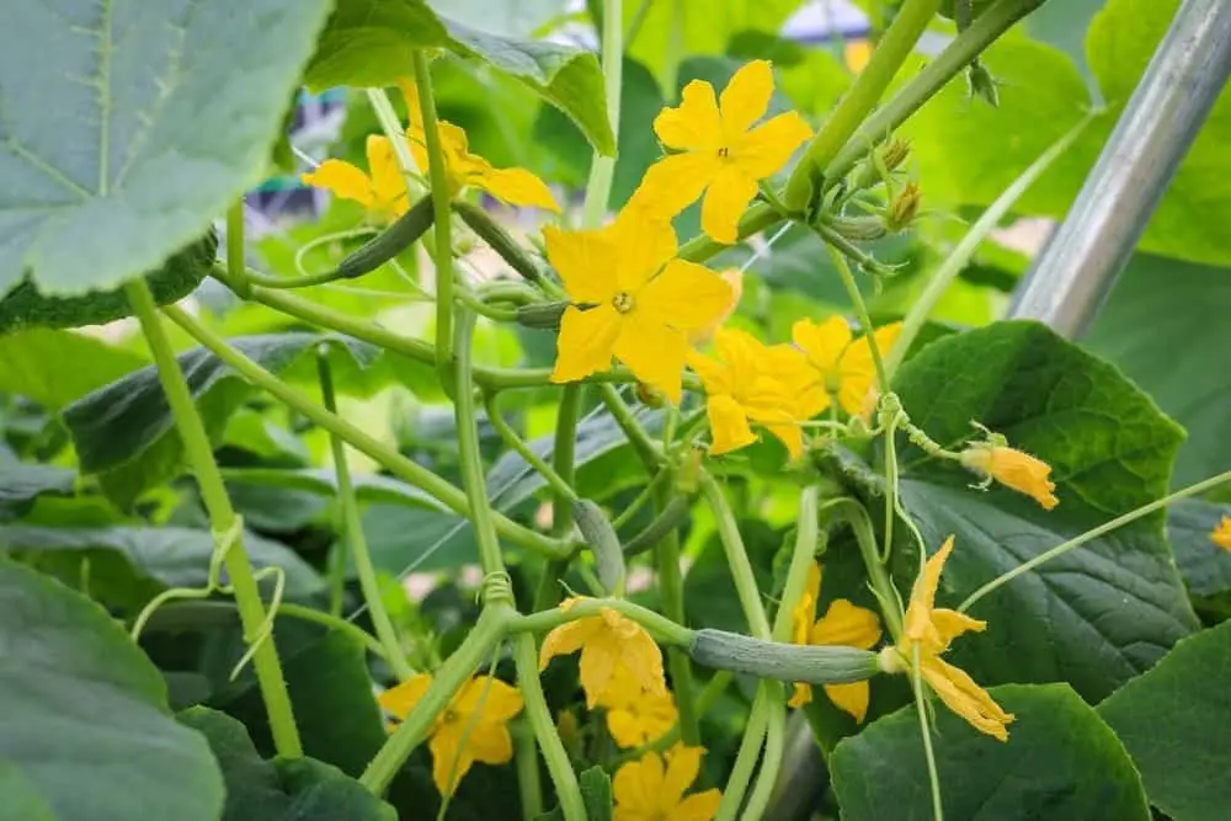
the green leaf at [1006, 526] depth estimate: 51.4 cm
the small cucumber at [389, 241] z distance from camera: 44.8 cm
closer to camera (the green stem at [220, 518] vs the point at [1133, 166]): the green stem at [220, 518]
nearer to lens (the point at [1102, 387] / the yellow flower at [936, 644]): the yellow flower at [936, 644]
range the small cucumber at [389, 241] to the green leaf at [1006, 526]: 19.3 cm
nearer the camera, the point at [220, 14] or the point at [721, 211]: the point at [220, 14]
